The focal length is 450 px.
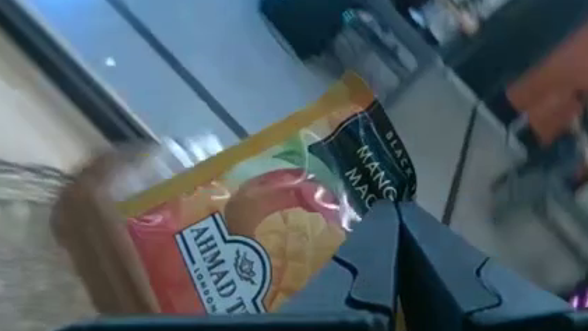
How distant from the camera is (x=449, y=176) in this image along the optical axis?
3143 millimetres

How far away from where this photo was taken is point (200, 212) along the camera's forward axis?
129 mm

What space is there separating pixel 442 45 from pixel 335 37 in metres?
0.736

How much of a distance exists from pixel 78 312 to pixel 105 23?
1884 mm

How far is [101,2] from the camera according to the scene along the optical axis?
2.010m

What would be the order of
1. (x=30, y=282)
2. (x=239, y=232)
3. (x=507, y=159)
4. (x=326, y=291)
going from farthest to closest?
(x=507, y=159) → (x=30, y=282) → (x=239, y=232) → (x=326, y=291)

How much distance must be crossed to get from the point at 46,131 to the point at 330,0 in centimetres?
259.2

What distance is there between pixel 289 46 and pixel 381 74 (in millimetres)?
702

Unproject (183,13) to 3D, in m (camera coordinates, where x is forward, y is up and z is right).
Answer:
(2.356, 0.772, -0.549)

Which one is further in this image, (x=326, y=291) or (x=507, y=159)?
(x=507, y=159)

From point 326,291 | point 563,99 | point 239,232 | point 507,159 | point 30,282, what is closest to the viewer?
point 326,291

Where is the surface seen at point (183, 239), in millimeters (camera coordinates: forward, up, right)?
(127, -20, -29)

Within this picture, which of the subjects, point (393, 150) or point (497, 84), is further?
point (497, 84)

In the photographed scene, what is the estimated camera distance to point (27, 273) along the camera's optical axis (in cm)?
29.9

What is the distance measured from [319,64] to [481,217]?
5.084 feet

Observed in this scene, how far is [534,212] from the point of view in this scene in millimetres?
3189

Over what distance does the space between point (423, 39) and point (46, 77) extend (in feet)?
9.041

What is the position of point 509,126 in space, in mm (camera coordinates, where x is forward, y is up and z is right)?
(3602, 325, 1809)

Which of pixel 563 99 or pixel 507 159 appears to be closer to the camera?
pixel 563 99

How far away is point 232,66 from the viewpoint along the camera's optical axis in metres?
2.341

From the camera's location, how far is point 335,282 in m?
0.067

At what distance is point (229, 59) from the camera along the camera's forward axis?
7.738ft

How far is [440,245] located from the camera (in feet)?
0.256
